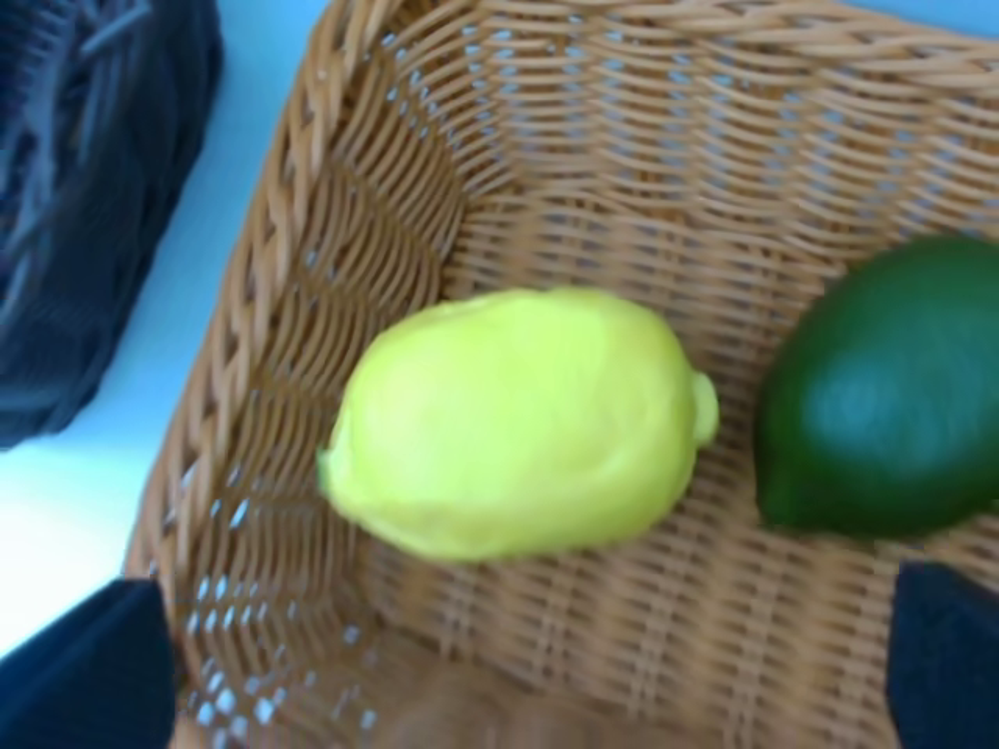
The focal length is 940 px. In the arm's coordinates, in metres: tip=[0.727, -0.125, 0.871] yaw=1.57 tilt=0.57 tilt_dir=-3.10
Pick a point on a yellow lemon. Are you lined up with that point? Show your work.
Yellow lemon: pixel (515, 422)
Spot straight below the gripper: (529, 582)
Error right in the image ≈ -0.003 m
Error up in the image ≈ 0.034 m
Image right, in the arm's axes = (cos(yaw), sin(yaw)) = (cos(1.57), sin(1.57)) = (0.001, 1.000)
Image up, in the arm's axes = (-sin(yaw), cos(yaw)) = (-1.000, 0.001)
Move = error right * image right + error up * image up = -0.003 * (0.001, 1.000) + 0.034 * (-1.000, 0.001) = (-0.034, -0.003) m
Goal = tip + move = (0.727, -0.125) + (-0.034, -0.003) = (0.693, -0.128) m
Distance to move = sqrt((-0.034)^2 + (-0.003)^2) = 0.034 m
Lined up (within 0.02 m)? 0.034 >= 0.02, so no
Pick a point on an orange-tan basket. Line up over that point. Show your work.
Orange-tan basket: pixel (692, 156)
Spot straight below the gripper: (529, 582)
Error right in the image ≈ 0.042 m
Error up in the image ≈ 0.107 m
Image right, in the arm's axes = (cos(yaw), sin(yaw)) = (cos(1.57), sin(1.57)) = (0.001, 1.000)
Image up, in the arm's axes = (-sin(yaw), cos(yaw)) = (-1.000, 0.001)
Move = error right * image right + error up * image up = 0.042 * (0.001, 1.000) + 0.107 * (-1.000, 0.001) = (-0.107, 0.042) m
Goal = tip + move = (0.727, -0.125) + (-0.107, 0.042) = (0.620, -0.083) m
Distance to move = sqrt((-0.107)^2 + 0.042^2) = 0.115 m
Already lined up (within 0.02 m)? 0.115 >= 0.02, so no
